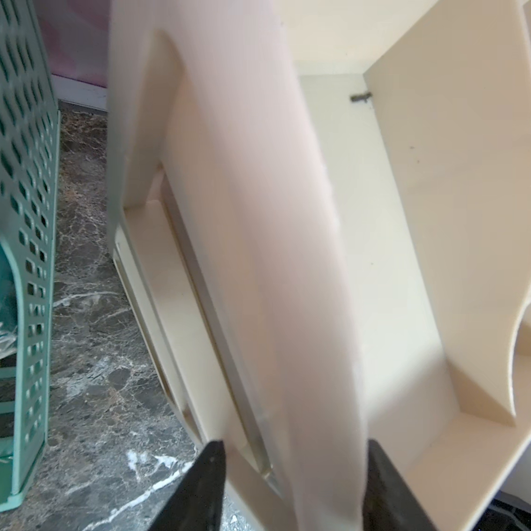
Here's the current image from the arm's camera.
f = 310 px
Measured from the camera, the organizer at pixel (4, 127) is 138 millimetres away.
The sideways correction needed to align the end effector with the organizer at pixel (4, 127) is 126 millimetres to the left.
For the fingers to point right at the organizer at pixel (4, 127), the wrist-cam view says move up.
